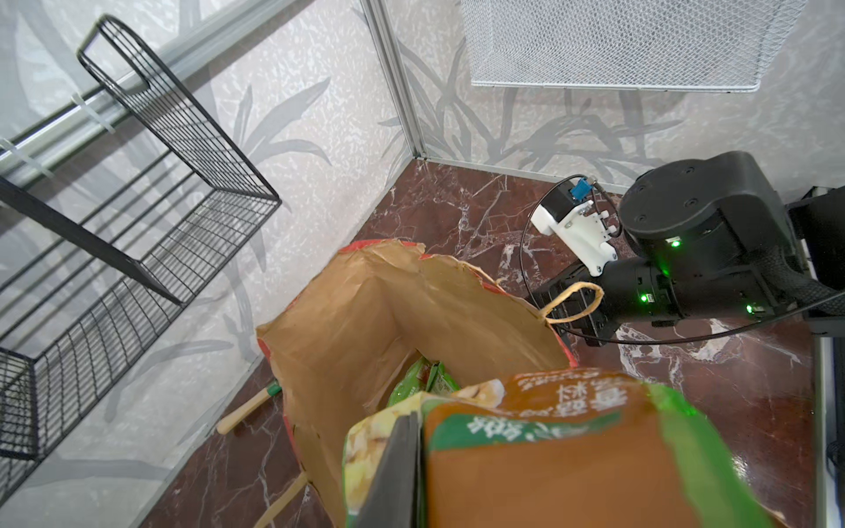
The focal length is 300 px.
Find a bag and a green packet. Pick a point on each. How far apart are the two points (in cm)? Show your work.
Bag: at (394, 305), depth ≈ 35.4 cm
Green packet: at (427, 378), depth ≈ 41.5 cm
Gap across the image ≈ 11.2 cm
Depth gap = 41.5 − 35.4 = 6.1 cm
Straight-line distance = √(gap across the image² + depth gap²) = √(11.2² + 6.1²) = 12.8 cm
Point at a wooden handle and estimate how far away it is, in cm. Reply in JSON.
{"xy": [233, 419], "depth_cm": 47.8}
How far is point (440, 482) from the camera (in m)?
0.068
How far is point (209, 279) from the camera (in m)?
0.263
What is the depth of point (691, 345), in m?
0.384
